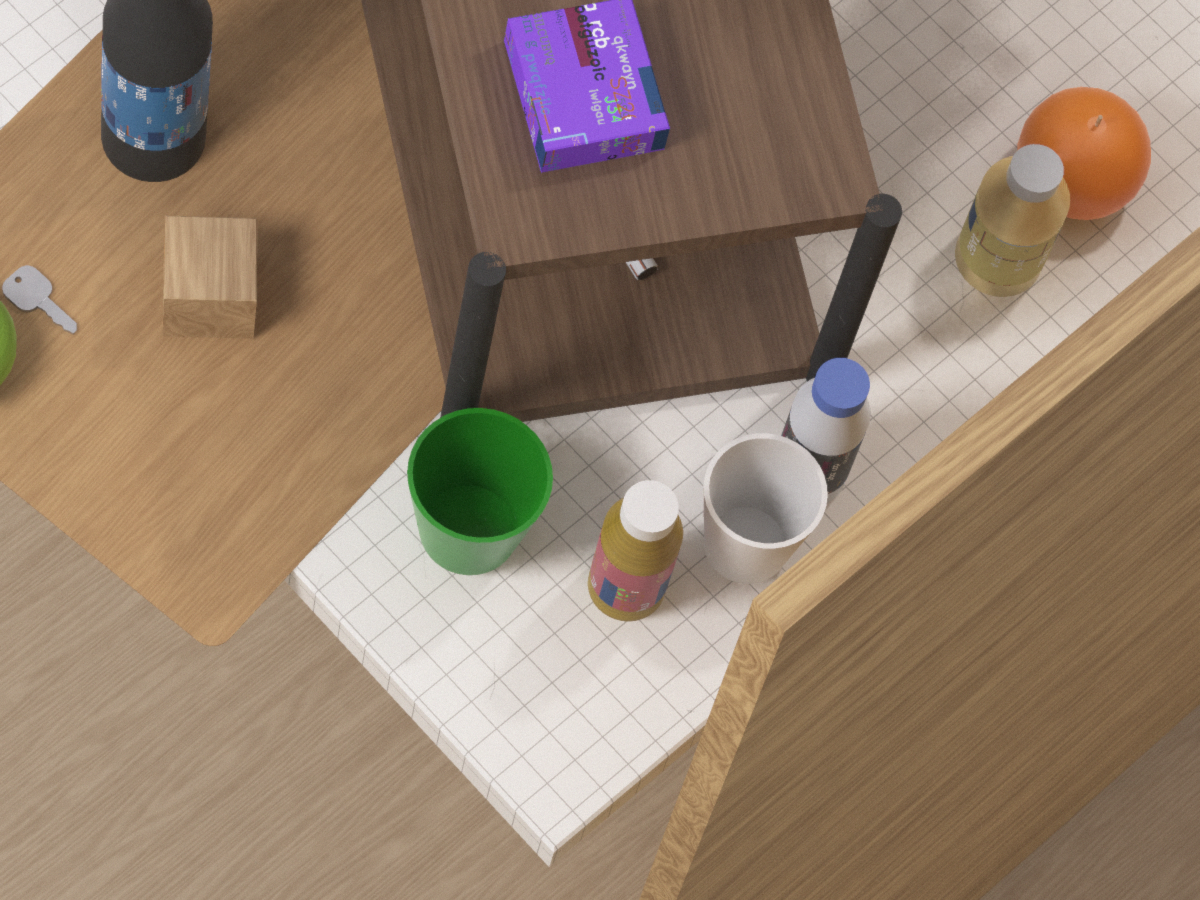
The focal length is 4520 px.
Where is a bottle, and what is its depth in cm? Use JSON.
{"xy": [832, 419], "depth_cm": 245.1}
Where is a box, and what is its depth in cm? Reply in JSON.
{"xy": [586, 84], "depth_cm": 236.2}
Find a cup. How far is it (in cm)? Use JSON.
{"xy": [477, 488], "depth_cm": 252.2}
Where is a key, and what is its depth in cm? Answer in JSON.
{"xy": [35, 296], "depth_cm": 253.9}
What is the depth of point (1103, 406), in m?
2.104
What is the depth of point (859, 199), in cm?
238.2
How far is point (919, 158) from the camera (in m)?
2.639
